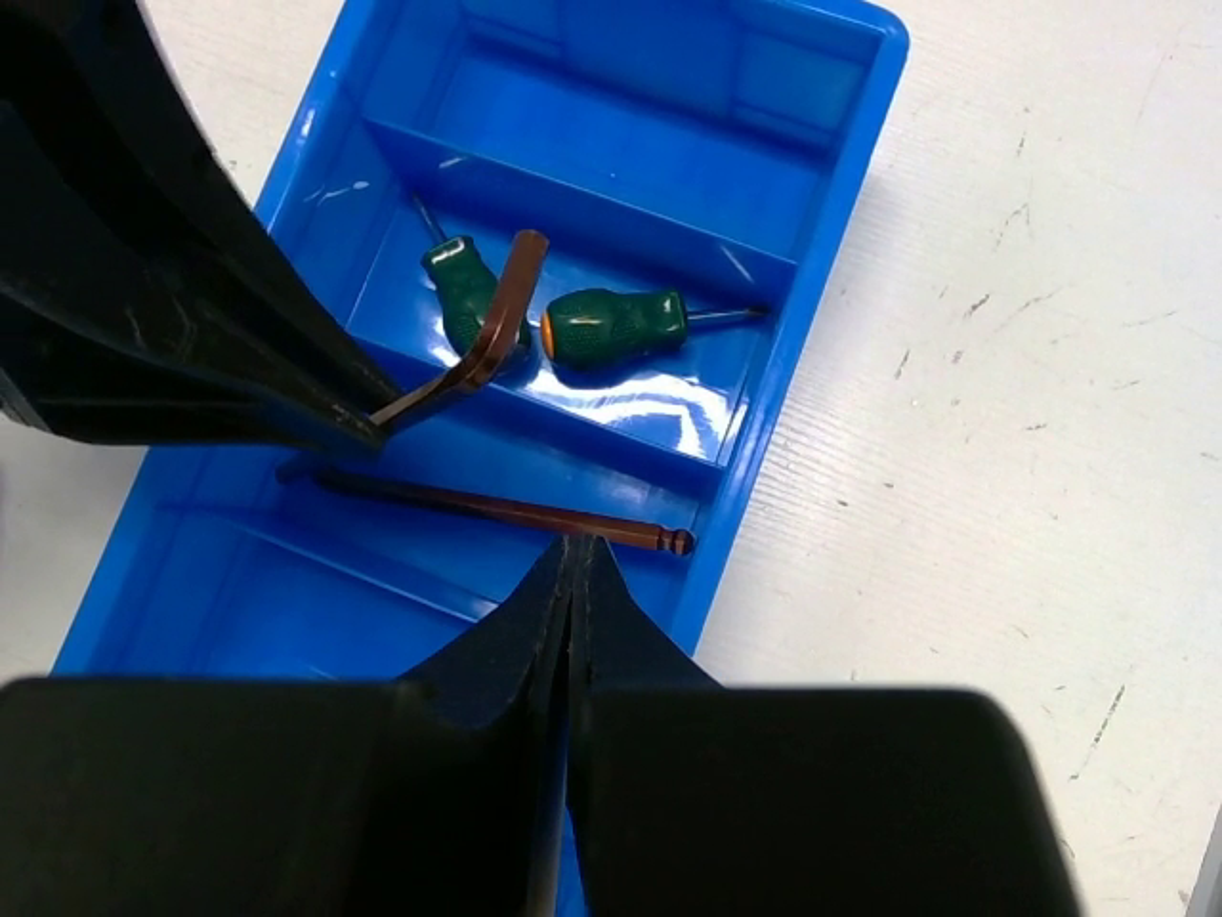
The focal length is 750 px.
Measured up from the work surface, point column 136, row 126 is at 202 mm.
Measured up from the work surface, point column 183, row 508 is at 69 mm.
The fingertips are 181 mm off the work surface.
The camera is 331 mm above the work surface.
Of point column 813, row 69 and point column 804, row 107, point column 804, row 107 is lower.
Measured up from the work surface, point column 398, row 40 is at 60 mm.
